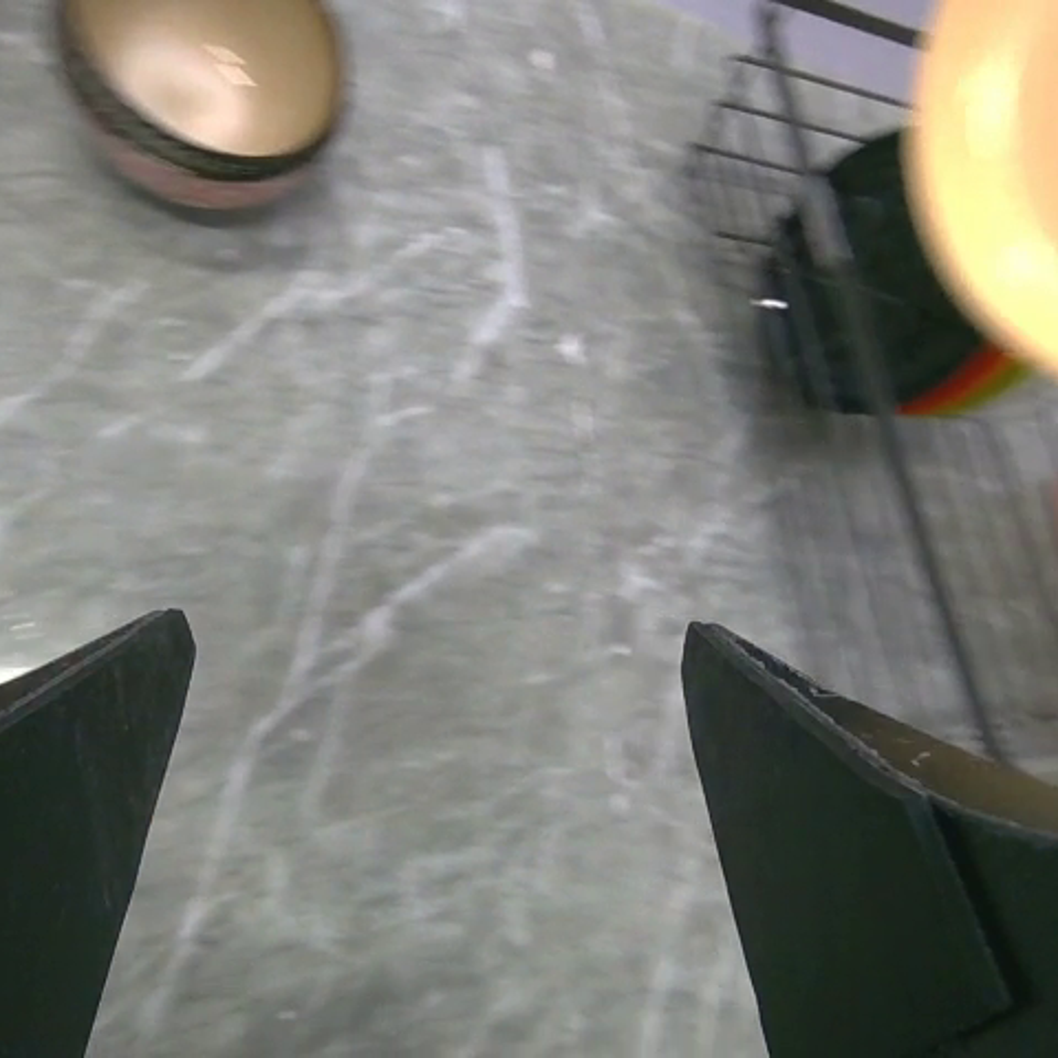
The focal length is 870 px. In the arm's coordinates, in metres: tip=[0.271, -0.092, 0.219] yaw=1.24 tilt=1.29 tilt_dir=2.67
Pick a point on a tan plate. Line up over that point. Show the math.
Tan plate: at (1041, 144)
Spot straight below the gripper: (216, 764)
Error right in the picture: about 0.195 m
Error up in the picture: about 0.180 m
Picture right, in the arm's axes = (cos(yaw), sin(yaw)) = (cos(1.24), sin(1.24)) = (0.325, 0.946)
Picture up, in the arm's axes = (-sin(yaw), cos(yaw)) = (-0.946, 0.325)
Move = error right * picture right + error up * picture up = 0.195 * (0.325, 0.946) + 0.180 * (-0.946, 0.325) = (-0.107, 0.243) m
Target = tip + move = (0.271, -0.092) + (-0.107, 0.243) = (0.164, 0.151) m
Length of the move = sqrt((-0.107)^2 + 0.243^2) = 0.266 m
Lined up before moving (within 0.02 m)? 0.266 >= 0.02, so no
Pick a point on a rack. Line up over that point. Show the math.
Rack: at (929, 549)
Spot straight below the gripper: (216, 764)
Error right in the picture: about 0.264 m
Error up in the picture: about 0.093 m
Picture right, in the arm's axes = (cos(yaw), sin(yaw)) = (cos(1.24), sin(1.24)) = (0.325, 0.946)
Picture up, in the arm's axes = (-sin(yaw), cos(yaw)) = (-0.946, 0.325)
Move = error right * picture right + error up * picture up = 0.264 * (0.325, 0.946) + 0.093 * (-0.946, 0.325) = (-0.002, 0.280) m
Target = tip + move = (0.271, -0.092) + (-0.002, 0.280) = (0.269, 0.188) m
Length of the move = sqrt((-0.002)^2 + 0.280^2) = 0.280 m
Lined up before moving (within 0.02 m)? 0.280 >= 0.02, so no
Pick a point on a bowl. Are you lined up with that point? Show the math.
Bowl: at (210, 100)
Spot straight below the gripper: (216, 764)
Error right in the picture: about -0.043 m
Error up in the picture: about 0.277 m
Picture right, in the arm's axes = (cos(yaw), sin(yaw)) = (cos(1.24), sin(1.24)) = (0.325, 0.946)
Picture up, in the arm's axes = (-sin(yaw), cos(yaw)) = (-0.946, 0.325)
Move = error right * picture right + error up * picture up = -0.043 * (0.325, 0.946) + 0.277 * (-0.946, 0.325) = (-0.276, 0.049) m
Target = tip + move = (0.271, -0.092) + (-0.276, 0.049) = (-0.005, -0.043) m
Length of the move = sqrt((-0.276)^2 + 0.049^2) = 0.280 m
Lined up (within 0.02 m)? 0.280 >= 0.02, so no
